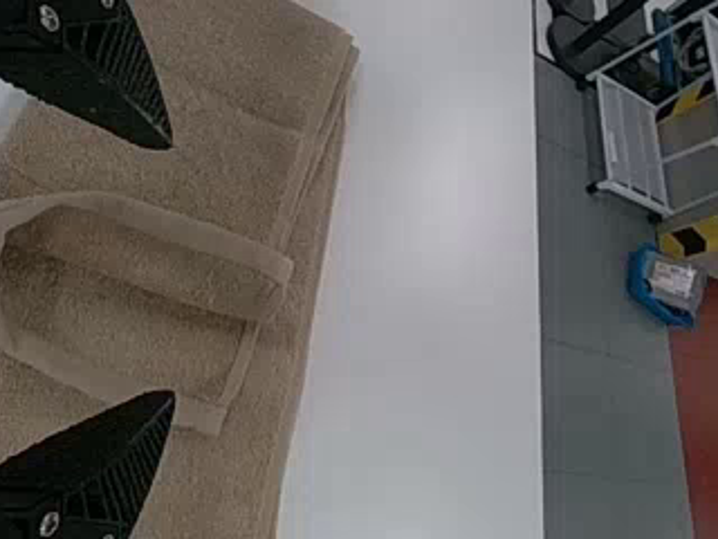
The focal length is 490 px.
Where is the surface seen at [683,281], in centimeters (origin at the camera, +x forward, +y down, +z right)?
(180.6, 4.6, 122.3)

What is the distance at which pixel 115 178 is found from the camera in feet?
0.96

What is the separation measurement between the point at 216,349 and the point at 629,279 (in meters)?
1.95

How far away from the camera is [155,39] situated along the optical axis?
1.090 feet

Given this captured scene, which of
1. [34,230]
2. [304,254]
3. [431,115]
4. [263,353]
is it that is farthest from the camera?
[431,115]

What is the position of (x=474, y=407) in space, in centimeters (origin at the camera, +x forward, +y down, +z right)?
(37.8, 10.8, 9.0)

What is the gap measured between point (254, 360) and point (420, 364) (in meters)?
0.13

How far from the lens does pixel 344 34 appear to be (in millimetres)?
401

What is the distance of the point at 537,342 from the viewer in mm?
427

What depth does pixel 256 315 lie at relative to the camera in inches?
11.67

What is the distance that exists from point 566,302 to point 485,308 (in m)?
1.39

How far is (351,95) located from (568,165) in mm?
1729

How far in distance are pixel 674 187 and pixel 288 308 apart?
7.343ft

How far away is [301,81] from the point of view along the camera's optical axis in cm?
37.6

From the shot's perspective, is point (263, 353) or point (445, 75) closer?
point (263, 353)

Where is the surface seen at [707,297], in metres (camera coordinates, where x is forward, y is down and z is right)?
(2.130, 0.125, 1.556)

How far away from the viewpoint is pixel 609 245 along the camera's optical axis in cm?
187.3

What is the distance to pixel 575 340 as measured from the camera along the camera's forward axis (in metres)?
1.63

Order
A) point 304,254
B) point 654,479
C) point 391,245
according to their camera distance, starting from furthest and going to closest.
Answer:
1. point 654,479
2. point 391,245
3. point 304,254

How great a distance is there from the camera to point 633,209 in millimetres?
2023

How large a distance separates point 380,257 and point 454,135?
154 millimetres

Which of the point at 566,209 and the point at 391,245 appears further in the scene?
the point at 566,209
